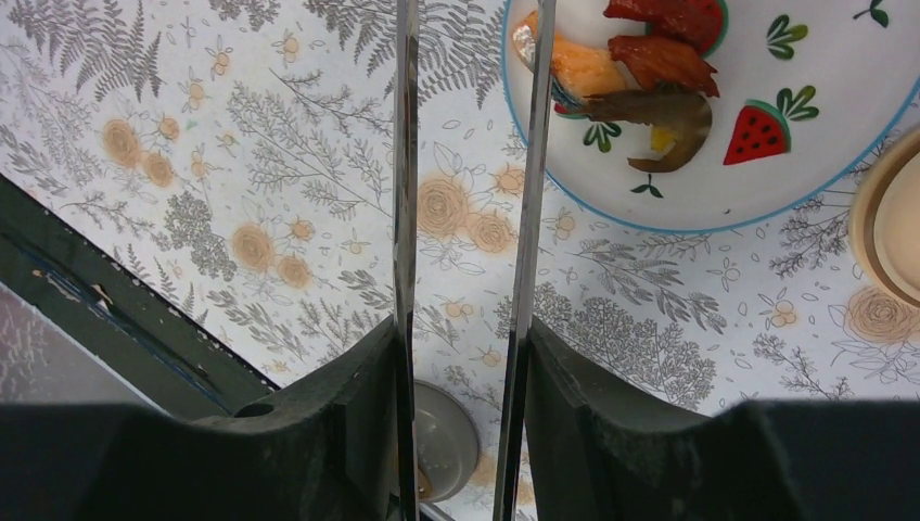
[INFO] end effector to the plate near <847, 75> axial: 144 mm.
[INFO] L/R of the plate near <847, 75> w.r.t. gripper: Right.
